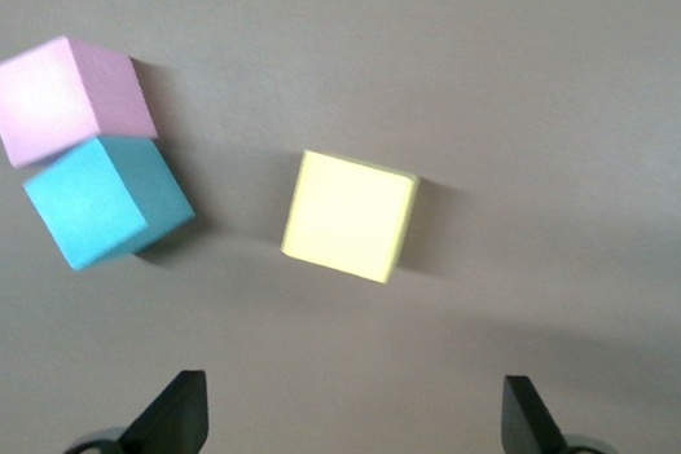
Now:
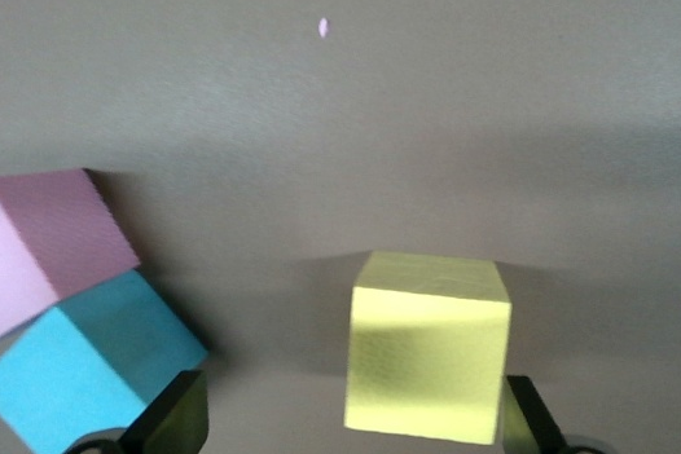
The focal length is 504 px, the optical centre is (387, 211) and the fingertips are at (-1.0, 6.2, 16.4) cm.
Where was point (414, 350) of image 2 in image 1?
[340, 204]
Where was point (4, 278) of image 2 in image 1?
[63, 109]
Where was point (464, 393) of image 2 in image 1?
[370, 241]
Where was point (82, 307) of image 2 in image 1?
[113, 145]
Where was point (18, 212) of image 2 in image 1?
[83, 66]
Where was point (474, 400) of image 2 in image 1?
[377, 247]
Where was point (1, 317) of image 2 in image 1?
[56, 136]
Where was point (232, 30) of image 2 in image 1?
out of view
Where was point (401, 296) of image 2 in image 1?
[338, 164]
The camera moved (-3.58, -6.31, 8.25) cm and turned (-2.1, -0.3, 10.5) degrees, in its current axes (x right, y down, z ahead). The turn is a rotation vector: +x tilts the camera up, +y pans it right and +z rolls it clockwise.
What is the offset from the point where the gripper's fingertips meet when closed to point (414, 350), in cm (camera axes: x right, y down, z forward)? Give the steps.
In image 1: (340, 204)
Lens distortion: small
Without the rotation = (340, 204) rotated by (2.1, 0.3, -10.5) degrees = (340, 194)
Disparity in y = 194 - 350 = -156 px
Pixels from centre = 194 - 211 = -17 px
Depth = (focal length · move down - pixels from centre · move ahead) / disparity = (504 · (-6.31) - (-17) · 8.25) / (-156) = (-3180.24 - (-140.25)) / (-156) = -3039.99 / (-156) = 19.5 cm
Right of the camera = (x - centre x) · depth / focal length = (414 - 387) · 19.5 / 504 = 1.0 cm
Down from the camera = (y - centre y) · depth / focal length = (350 - 211) · 19.5 / 504 = 5.4 cm
From the fingertips = (right, down, depth) - fingertips = (1.0, 5.4, 19.5) - (-1.0, 6.2, 16.4) = (2.0, -0.8, 3.1) cm
If I closed now, would that point be between the fingertips? no
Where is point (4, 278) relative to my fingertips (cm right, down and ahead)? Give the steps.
In image 1: (63, 109)
Lens distortion: small
Without the rotation = (63, 109) rotated by (2.1, 0.3, -10.5) degrees = (50, 151)
Disparity in y = 151 - 278 = -127 px
Pixels from centre = 151 - 211 = -60 px
Depth = (focal length · move down - pixels from centre · move ahead) / disparity = (504 · (-6.31) - (-60) · 8.25) / (-127) = (-3180.24 - (-495)) / (-127) = -2685.24 / (-127) = 21.1 cm
Right of the camera ≈ -16.2 cm
Down from the camera ≈ 2.9 cm
From the fingertips = (right, down, depth) - fingertips = (-16.2, 2.9, 21.1) - (-1.0, 6.2, 16.4) = (-15.2, -3.3, 4.7) cm
If I closed now, would that point be between the fingertips? no
